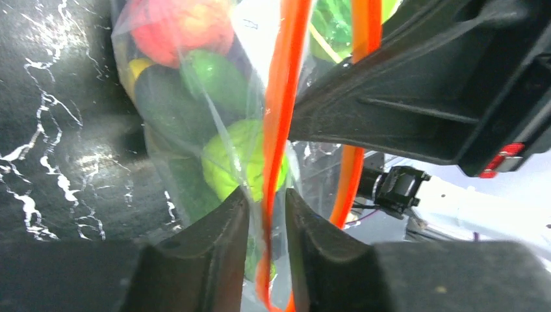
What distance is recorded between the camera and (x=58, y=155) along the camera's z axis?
27.3 centimetres

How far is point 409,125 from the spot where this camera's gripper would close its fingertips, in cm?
7.7

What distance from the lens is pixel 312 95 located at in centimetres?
12.3

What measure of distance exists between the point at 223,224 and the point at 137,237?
0.968 feet

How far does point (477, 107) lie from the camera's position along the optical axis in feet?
0.372

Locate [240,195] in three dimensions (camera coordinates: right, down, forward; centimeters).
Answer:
(-1.4, 1.7, 12.8)

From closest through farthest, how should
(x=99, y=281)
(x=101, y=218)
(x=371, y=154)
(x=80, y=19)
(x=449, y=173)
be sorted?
1. (x=99, y=281)
2. (x=80, y=19)
3. (x=101, y=218)
4. (x=371, y=154)
5. (x=449, y=173)

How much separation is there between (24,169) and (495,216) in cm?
55.8

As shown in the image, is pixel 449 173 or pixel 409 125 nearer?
pixel 409 125

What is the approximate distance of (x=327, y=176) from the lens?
0.519 m

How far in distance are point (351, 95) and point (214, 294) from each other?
0.299 feet

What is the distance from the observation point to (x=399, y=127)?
13.0 centimetres

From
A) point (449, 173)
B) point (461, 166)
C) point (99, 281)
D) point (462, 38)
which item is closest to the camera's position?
point (99, 281)

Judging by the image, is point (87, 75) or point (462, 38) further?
point (87, 75)

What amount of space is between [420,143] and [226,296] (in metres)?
0.108

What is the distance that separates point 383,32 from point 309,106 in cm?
4.4

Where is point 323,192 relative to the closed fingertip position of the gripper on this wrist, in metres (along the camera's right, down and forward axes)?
(0.102, 0.044, 0.375)

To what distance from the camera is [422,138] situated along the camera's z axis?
5.25 inches

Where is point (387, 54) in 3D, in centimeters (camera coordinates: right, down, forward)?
(4.6, -4.1, 10.9)

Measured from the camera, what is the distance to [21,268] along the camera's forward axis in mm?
31

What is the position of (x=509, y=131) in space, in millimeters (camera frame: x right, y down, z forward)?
(92, -10, 107)

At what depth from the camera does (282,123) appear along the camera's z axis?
0.120 meters

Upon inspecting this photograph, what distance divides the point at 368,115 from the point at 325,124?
19mm

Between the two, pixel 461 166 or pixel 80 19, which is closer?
pixel 461 166

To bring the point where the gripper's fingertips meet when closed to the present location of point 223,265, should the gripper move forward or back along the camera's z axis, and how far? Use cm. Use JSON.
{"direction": "back", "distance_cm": 7.5}

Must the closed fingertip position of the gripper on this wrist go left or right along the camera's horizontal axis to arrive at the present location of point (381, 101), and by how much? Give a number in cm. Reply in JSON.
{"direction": "right", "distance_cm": 4.9}

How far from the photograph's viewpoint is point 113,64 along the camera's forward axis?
0.286m
